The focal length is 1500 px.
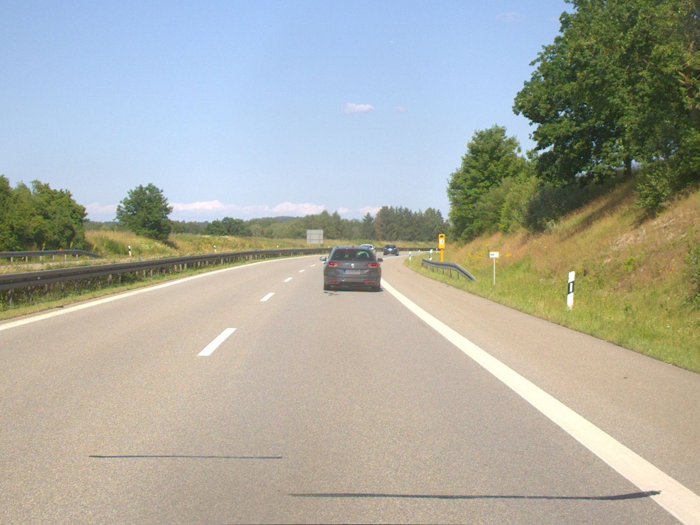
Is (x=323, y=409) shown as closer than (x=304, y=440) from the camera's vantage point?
No

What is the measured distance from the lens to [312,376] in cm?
1635

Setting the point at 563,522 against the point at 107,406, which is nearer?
the point at 563,522

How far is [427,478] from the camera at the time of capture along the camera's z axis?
9584 millimetres

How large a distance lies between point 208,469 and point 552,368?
8986mm

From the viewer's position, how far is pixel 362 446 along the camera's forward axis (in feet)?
36.1

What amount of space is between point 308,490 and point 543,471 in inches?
70.9

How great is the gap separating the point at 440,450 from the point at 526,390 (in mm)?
4580

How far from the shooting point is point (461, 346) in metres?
21.6

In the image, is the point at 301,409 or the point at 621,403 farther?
the point at 621,403

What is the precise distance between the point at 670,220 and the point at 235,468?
46425mm

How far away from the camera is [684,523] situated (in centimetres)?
823

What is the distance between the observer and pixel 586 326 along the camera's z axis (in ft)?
89.7

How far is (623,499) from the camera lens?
29.8ft

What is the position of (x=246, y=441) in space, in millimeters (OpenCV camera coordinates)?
(-770, 1321, 11142)

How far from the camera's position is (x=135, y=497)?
28.5 ft

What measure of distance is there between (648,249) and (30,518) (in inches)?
1690

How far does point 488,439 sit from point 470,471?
167 cm

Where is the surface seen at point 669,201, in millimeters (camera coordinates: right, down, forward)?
(11851, -2271, 55772)

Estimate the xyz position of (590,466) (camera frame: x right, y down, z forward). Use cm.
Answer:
(163, 138, 1020)

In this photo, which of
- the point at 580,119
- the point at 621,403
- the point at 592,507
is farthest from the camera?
the point at 580,119

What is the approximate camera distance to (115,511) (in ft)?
27.3

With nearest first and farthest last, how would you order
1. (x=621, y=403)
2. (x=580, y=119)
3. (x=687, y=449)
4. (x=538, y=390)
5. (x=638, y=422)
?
(x=687, y=449), (x=638, y=422), (x=621, y=403), (x=538, y=390), (x=580, y=119)
